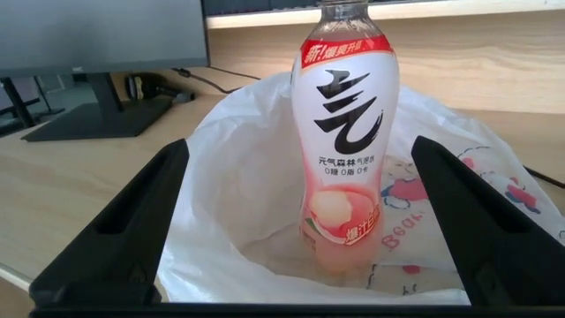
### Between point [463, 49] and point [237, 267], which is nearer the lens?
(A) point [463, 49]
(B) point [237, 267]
(B) point [237, 267]

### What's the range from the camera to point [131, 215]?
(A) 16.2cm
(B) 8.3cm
(B) 8.3cm

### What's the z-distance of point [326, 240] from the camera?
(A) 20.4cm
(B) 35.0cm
(A) 20.4cm

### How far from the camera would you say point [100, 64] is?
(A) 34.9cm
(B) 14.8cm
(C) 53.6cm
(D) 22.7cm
(C) 53.6cm

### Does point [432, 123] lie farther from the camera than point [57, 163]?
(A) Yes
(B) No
(B) No

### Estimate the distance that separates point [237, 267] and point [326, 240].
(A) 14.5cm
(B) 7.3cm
(B) 7.3cm

